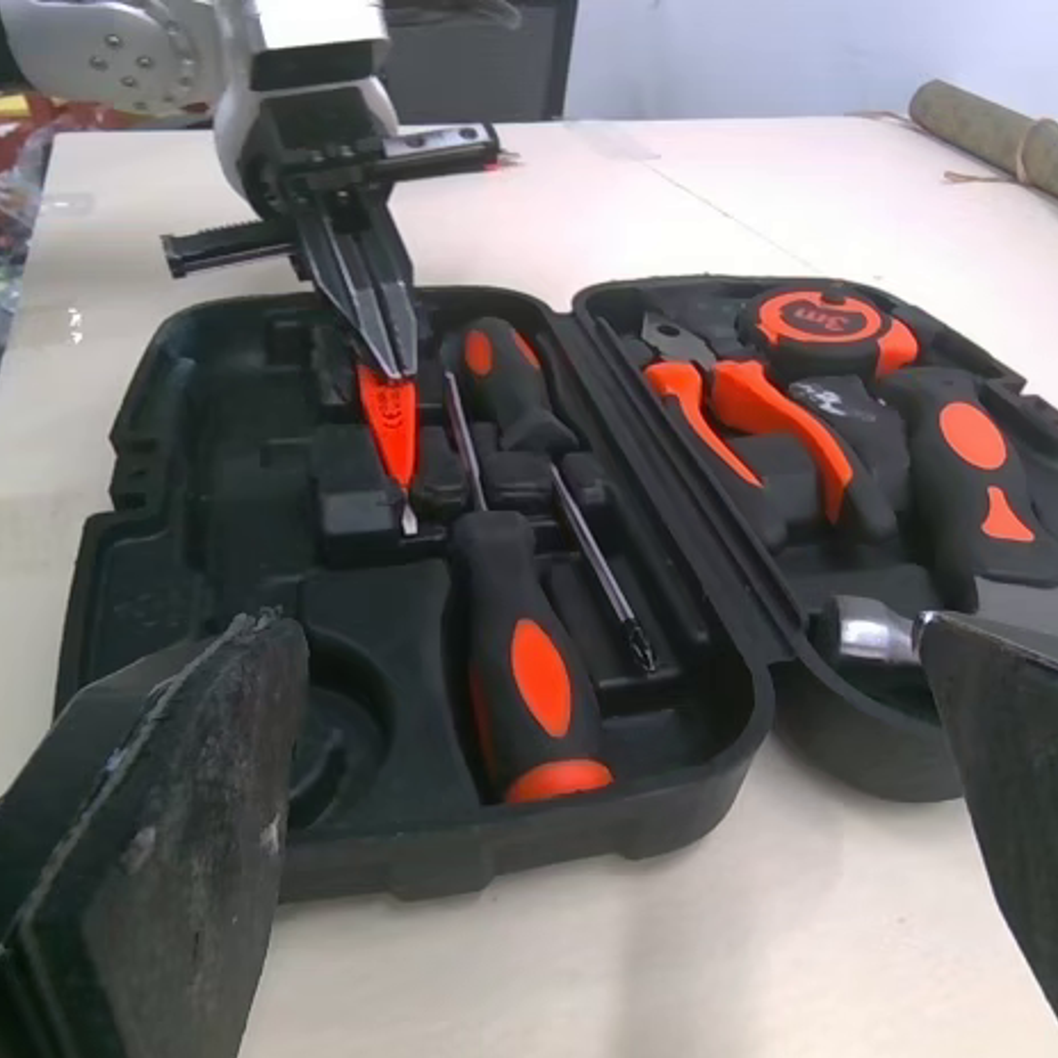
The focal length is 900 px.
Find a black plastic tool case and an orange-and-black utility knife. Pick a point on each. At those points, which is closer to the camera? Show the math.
Black plastic tool case: pixel (256, 495), depth ~ 26.6 cm
Orange-and-black utility knife: pixel (742, 397), depth ~ 30.5 cm
Depths: 26.6 < 30.5
Closer to the camera: black plastic tool case
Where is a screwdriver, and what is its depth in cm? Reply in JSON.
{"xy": [534, 701], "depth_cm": 18.4}
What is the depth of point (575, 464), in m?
0.261
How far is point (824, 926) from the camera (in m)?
0.171
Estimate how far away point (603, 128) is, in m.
0.717
